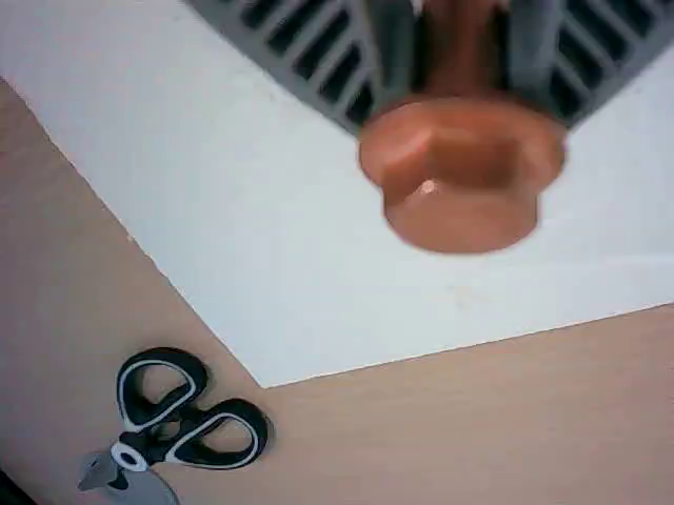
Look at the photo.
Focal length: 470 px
estimated 3D distance, point column 295, row 489 to point column 144, row 338: 123 millimeters
depth at point column 144, row 338: 269 millimeters
point column 95, row 239 camera range: 248 millimeters
dist point column 95, row 239 to point column 43, row 368: 95 millimeters
point column 317, row 478 z-depth: 280 millimeters
